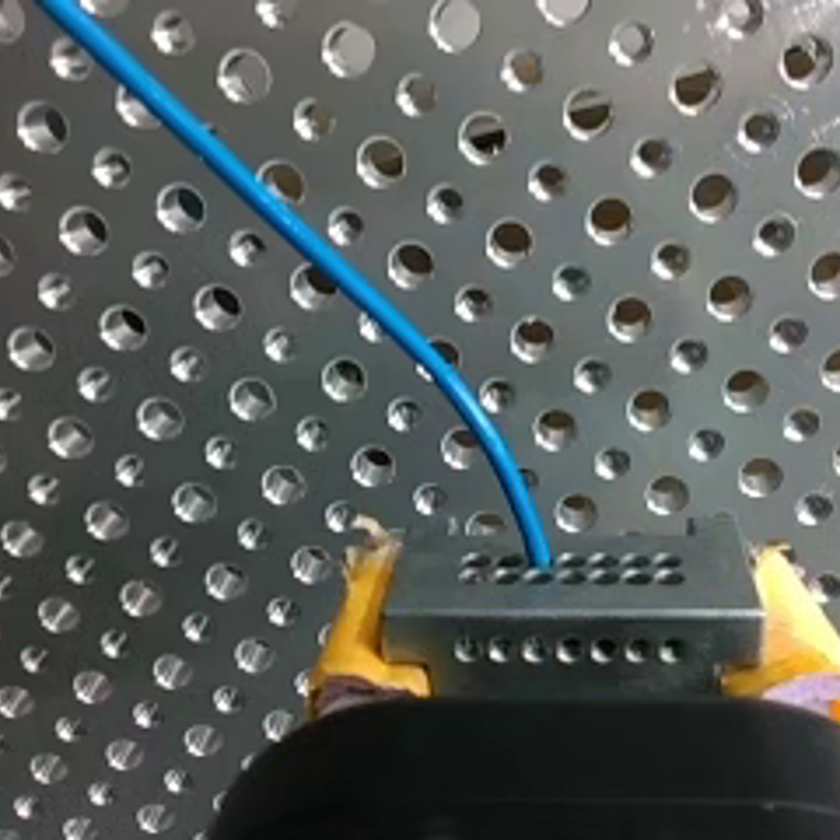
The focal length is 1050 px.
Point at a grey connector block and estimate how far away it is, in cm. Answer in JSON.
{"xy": [628, 621], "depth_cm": 11.7}
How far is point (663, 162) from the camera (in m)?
0.20
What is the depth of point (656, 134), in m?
0.19
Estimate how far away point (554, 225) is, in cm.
20.2
